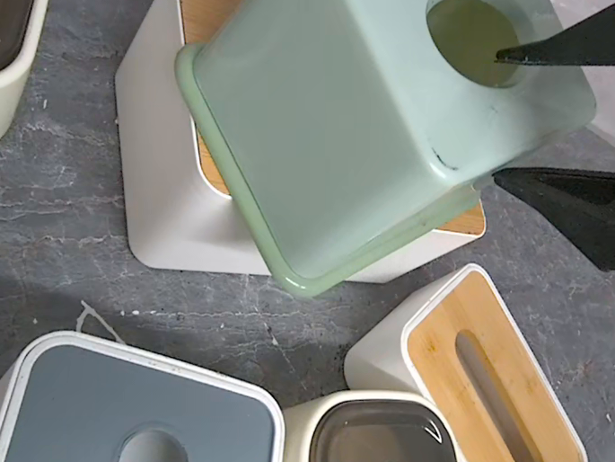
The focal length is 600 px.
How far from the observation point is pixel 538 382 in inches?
17.05

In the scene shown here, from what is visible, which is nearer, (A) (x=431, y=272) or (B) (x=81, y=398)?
(B) (x=81, y=398)

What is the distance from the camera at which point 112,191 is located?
1.186ft

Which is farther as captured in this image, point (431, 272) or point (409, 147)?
point (431, 272)

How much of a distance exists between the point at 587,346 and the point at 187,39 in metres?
0.504

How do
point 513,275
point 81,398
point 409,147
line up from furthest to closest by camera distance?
1. point 513,275
2. point 81,398
3. point 409,147

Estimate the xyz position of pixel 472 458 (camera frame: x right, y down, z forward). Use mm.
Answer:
(106, 136, 365)

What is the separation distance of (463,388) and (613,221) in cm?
18.5

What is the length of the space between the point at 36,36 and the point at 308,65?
0.423 ft

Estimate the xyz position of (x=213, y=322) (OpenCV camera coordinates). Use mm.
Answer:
(-55, 52, 364)

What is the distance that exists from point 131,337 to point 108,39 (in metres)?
0.180

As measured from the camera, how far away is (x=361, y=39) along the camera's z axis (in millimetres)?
225

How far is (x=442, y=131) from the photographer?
226 millimetres

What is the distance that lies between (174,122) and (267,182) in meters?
0.064

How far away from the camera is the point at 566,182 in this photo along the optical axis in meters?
0.244

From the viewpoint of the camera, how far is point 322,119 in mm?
244

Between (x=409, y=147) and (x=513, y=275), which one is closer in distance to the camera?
(x=409, y=147)

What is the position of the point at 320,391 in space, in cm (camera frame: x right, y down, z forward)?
(0.9, 9.9, 38.9)

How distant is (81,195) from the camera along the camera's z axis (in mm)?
349

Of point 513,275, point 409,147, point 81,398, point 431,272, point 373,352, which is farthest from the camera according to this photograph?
point 513,275

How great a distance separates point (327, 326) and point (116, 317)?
5.61 inches

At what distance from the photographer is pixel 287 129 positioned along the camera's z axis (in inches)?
10.19

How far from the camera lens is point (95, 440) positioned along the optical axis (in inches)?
9.65
